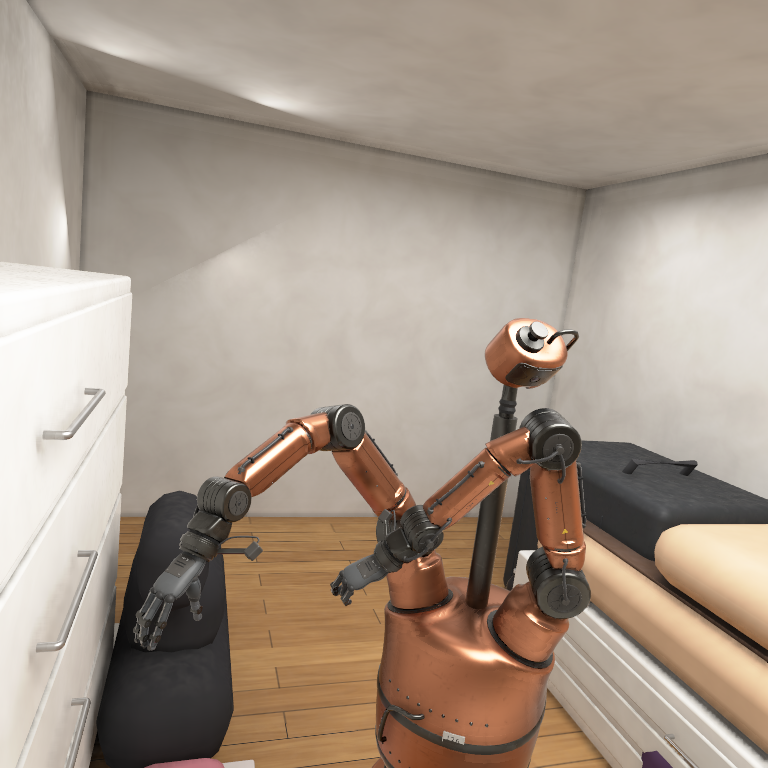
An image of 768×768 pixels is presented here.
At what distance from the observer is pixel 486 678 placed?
117.4 centimetres

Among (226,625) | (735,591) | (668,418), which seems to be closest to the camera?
(735,591)

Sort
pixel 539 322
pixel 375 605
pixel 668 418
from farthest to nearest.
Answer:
pixel 668 418 → pixel 375 605 → pixel 539 322

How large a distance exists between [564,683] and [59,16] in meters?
3.46

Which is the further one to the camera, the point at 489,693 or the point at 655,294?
the point at 655,294

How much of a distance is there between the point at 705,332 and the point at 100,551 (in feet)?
10.36

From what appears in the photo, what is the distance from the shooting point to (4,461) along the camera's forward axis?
813 millimetres

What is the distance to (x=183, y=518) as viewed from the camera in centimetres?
198.3

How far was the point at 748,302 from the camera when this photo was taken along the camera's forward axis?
3.06 metres

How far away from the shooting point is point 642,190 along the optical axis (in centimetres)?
387.0

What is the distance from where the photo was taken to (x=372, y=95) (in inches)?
113.22

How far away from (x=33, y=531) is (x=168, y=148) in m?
3.17

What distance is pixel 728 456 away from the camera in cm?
311.3

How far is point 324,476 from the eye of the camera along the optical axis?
4.27 metres

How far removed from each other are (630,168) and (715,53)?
68.11 inches

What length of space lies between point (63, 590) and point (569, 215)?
4.15m

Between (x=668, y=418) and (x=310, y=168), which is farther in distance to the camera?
(x=310, y=168)

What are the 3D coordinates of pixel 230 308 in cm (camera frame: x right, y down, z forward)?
(-100.2, -49.3, 387.0)

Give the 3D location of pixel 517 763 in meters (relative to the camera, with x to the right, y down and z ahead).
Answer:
(0.277, 0.789, 1.232)

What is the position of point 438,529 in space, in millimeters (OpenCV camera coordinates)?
(103, 275, 1120)

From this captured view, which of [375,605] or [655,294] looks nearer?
[375,605]

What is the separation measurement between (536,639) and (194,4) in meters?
2.30

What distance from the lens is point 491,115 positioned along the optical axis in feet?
9.70
